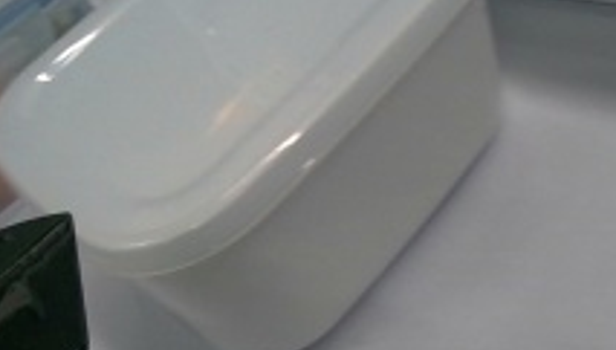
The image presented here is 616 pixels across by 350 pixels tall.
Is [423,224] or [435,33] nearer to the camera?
[435,33]

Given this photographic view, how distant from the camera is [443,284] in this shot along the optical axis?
16.4 cm

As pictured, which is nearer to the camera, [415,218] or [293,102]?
[293,102]

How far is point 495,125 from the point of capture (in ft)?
0.611

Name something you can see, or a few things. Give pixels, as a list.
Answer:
- white tub [273, 99]

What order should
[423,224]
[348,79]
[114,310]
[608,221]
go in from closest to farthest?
1. [348,79]
2. [608,221]
3. [423,224]
4. [114,310]

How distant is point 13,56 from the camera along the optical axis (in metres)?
0.228

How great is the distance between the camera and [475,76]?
170mm

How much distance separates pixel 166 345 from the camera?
187 mm

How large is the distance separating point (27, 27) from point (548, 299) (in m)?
0.194

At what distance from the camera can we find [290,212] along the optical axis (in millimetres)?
139

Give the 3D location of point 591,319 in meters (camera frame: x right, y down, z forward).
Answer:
(0.066, 0.034, 0.143)

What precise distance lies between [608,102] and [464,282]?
0.231 feet

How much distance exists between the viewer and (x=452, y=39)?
157 millimetres

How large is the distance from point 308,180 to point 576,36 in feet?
0.391

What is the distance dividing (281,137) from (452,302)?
2.60 inches

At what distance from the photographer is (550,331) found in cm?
14.4

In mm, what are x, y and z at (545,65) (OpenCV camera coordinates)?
(76, -35, 201)
